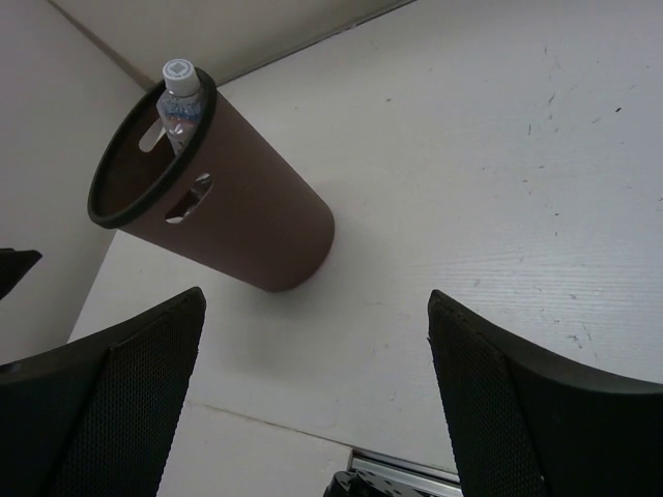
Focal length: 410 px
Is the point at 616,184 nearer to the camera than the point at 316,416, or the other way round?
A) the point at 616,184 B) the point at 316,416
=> A) the point at 616,184
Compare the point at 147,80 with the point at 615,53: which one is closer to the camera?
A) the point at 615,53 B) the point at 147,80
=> A) the point at 615,53
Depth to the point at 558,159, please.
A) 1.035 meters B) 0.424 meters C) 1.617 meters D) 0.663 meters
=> B) 0.424 meters
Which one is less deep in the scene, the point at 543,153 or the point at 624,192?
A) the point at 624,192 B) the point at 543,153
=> A) the point at 624,192
